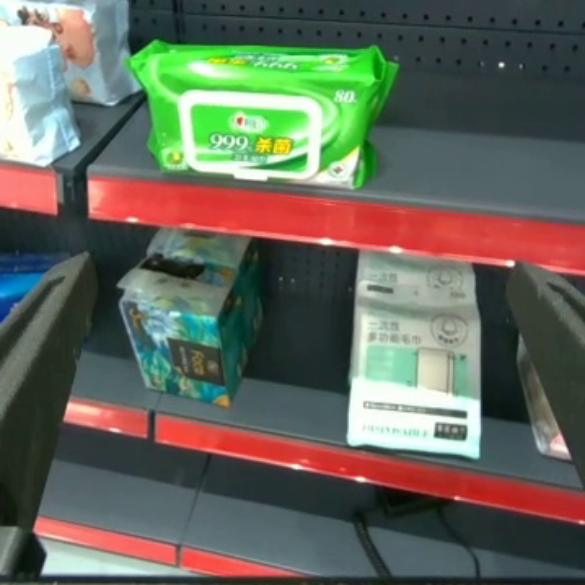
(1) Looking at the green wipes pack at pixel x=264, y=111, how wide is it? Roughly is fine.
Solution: A gripper closing on the green wipes pack at pixel x=264, y=111 needs an opening of about 106 mm.
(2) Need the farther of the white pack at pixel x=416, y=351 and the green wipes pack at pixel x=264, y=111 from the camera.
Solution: Measured from the camera, the farther of the white pack at pixel x=416, y=351 and the green wipes pack at pixel x=264, y=111 is the white pack.
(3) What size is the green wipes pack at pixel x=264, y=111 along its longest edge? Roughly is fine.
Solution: The overall length of the green wipes pack at pixel x=264, y=111 works out to 179 mm.
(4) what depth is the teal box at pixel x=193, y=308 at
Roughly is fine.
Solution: Measured from the camera, the teal box at pixel x=193, y=308 is 632 mm away.
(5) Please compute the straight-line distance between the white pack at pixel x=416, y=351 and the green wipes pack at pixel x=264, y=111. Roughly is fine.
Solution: The distance separating the white pack at pixel x=416, y=351 and the green wipes pack at pixel x=264, y=111 is roughly 416 mm.
